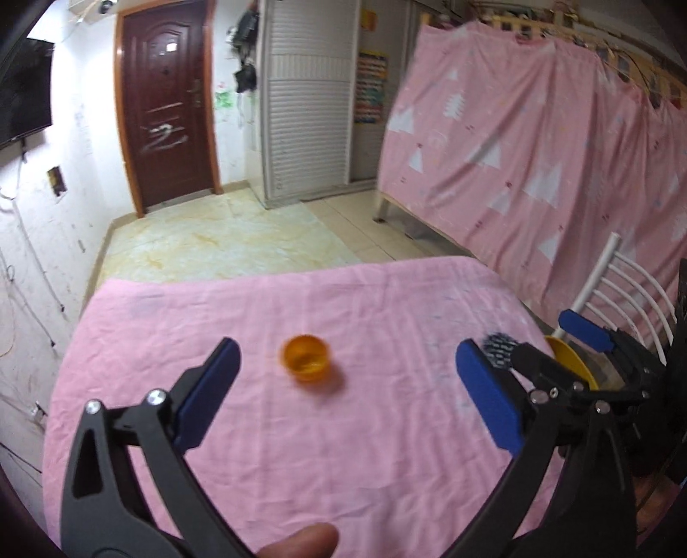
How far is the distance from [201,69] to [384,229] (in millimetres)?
2096

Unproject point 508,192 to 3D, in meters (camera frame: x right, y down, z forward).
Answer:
(0.795, -0.391, 1.093)

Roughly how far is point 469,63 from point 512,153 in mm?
582

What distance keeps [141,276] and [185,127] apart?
135.2cm

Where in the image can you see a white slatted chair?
(623, 296)

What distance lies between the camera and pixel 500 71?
35.16 inches

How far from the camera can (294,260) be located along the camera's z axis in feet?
5.104

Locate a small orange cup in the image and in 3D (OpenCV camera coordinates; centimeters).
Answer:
(306,359), at (-3.6, 7.7, 22.1)

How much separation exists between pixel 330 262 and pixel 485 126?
3.845 feet

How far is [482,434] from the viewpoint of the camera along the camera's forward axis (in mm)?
171

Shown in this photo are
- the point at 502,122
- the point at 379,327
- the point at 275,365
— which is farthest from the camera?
the point at 502,122

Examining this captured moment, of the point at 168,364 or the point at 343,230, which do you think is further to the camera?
the point at 343,230

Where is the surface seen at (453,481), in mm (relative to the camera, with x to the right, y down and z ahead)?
(80, 159, 141)

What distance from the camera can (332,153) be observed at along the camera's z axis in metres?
2.041

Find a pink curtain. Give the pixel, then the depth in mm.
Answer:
(537, 150), 917 mm

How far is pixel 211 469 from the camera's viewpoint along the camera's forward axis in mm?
136

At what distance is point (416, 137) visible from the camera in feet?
4.654

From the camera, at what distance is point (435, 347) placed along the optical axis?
0.247 meters

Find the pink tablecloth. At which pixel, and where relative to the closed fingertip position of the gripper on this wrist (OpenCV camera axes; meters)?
(301,451), offset (-0.034, 0.098, 0.030)

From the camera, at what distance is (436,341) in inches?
9.93
